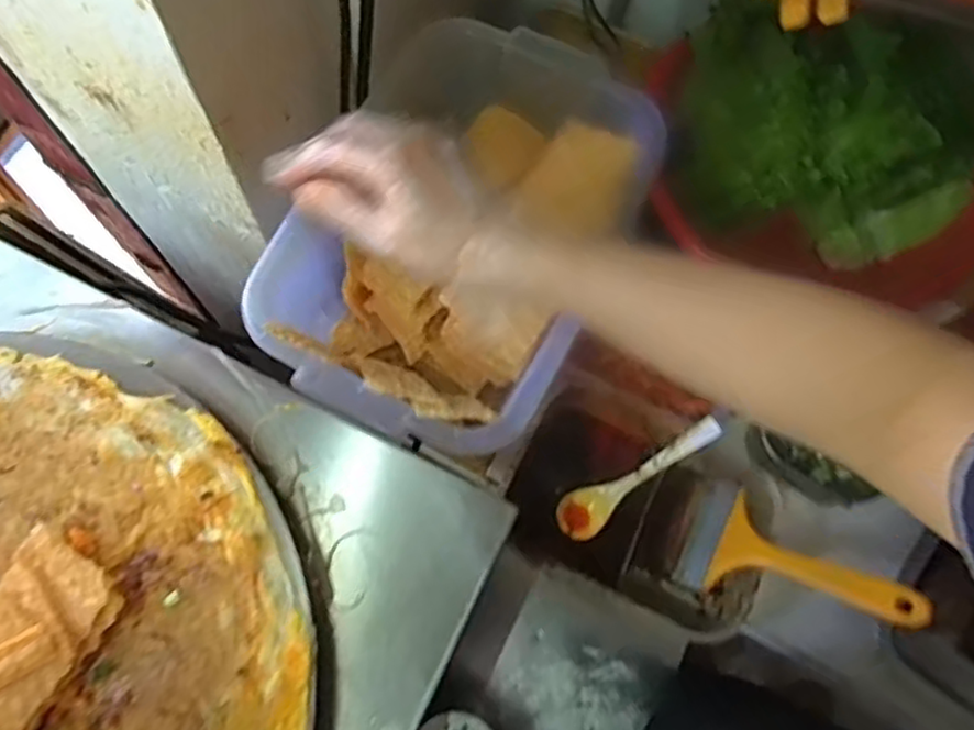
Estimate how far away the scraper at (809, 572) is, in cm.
54.0
